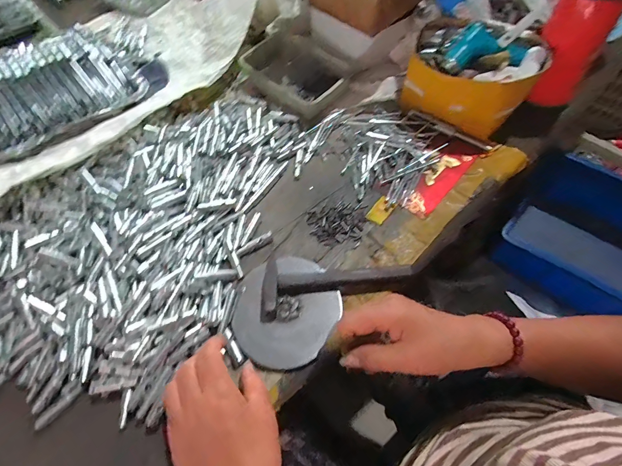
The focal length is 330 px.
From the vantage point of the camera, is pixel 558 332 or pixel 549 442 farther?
pixel 558 332

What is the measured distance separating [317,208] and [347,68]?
11.12 inches

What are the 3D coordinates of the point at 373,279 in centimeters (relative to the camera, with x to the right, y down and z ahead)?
(7.5, 5.5, 40.2)

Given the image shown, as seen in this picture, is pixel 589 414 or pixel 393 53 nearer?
pixel 589 414

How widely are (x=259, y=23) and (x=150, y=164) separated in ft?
1.22

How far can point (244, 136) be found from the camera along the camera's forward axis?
1.781ft

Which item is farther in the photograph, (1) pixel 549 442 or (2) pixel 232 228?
(2) pixel 232 228

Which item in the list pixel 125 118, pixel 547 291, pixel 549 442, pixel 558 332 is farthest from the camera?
pixel 547 291

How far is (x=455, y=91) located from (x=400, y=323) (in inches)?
13.66

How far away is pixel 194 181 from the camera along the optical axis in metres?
0.48

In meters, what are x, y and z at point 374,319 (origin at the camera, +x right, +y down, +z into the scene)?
(0.060, 0.082, 0.320)

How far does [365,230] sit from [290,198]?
120mm

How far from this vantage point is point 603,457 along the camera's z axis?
0.834ft

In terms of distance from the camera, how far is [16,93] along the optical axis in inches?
19.62

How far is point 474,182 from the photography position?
1.594 feet

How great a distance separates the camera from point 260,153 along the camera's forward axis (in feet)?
1.69

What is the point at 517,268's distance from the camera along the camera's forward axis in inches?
32.84

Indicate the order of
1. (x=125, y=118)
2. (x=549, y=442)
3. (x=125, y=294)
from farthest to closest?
(x=125, y=118) → (x=125, y=294) → (x=549, y=442)

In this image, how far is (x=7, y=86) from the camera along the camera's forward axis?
0.50 m

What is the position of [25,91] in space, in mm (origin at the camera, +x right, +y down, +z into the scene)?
(-437, -217, 503)

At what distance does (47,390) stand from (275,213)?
1.063 feet

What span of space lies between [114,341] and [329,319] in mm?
240

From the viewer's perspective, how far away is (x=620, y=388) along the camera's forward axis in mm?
354
